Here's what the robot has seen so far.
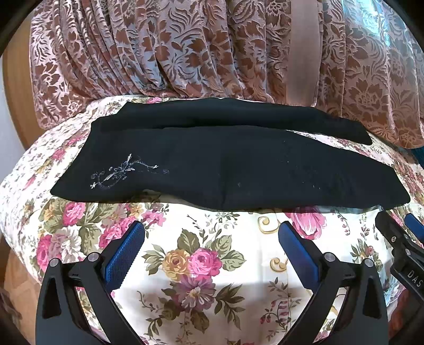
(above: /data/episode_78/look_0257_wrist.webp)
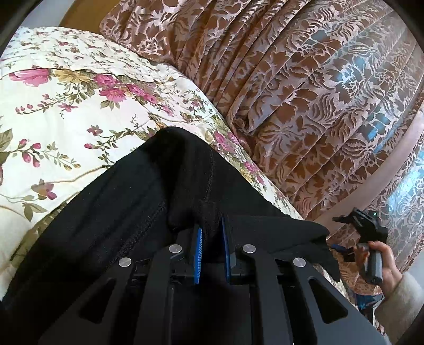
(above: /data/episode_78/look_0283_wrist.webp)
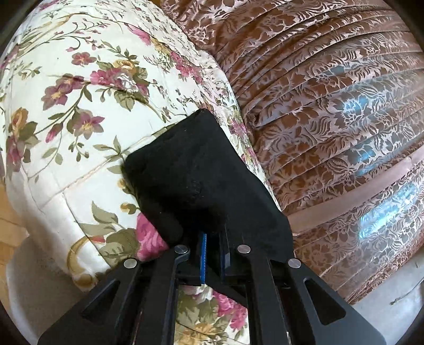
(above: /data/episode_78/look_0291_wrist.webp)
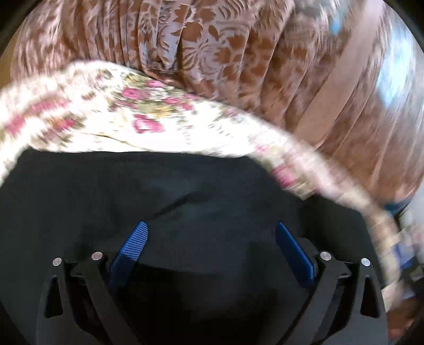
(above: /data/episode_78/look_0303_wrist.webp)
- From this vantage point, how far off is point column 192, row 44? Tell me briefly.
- I'd say 29.9 centimetres.
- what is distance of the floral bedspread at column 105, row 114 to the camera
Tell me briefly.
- I'd estimate 21.7 centimetres.
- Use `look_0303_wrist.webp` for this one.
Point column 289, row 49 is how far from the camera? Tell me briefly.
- Approximately 29.5 centimetres.
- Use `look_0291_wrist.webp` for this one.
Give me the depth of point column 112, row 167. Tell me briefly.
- It's roughly 7.6 centimetres from the lens.
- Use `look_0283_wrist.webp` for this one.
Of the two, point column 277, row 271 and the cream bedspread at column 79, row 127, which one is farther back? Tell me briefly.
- The cream bedspread at column 79, row 127 is farther.
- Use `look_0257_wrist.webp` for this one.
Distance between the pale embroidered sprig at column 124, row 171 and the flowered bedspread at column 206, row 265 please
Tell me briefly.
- Best guess: 18.7 centimetres.
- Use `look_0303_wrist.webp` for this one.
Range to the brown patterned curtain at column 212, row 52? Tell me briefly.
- 32.0 centimetres, roughly.
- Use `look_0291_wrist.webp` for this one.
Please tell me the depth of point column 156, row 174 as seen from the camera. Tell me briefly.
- Looks like 9.4 centimetres.
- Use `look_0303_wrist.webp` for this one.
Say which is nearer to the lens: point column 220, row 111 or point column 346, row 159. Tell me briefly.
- Point column 220, row 111 is closer.
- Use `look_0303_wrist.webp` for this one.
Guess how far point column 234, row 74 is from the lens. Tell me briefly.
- About 37.7 centimetres from the camera.
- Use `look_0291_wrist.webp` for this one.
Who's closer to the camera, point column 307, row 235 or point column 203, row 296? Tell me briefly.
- That would be point column 203, row 296.
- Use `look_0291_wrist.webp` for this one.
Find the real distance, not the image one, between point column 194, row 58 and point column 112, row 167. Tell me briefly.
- Estimated: 46.3 centimetres.
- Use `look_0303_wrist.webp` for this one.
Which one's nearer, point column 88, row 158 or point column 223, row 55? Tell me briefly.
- Looks like point column 88, row 158.
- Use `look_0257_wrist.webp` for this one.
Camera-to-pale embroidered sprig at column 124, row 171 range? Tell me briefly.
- Close to 23.4 centimetres.
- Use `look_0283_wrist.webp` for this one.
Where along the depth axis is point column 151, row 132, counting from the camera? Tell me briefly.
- About 18.9 centimetres from the camera.
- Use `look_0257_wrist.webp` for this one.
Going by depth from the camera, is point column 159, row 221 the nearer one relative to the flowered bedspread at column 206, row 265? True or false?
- false
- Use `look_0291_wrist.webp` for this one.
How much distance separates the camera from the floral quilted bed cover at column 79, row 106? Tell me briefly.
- It's about 6.2 centimetres away.
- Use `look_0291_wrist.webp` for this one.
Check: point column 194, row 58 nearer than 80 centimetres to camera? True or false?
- true
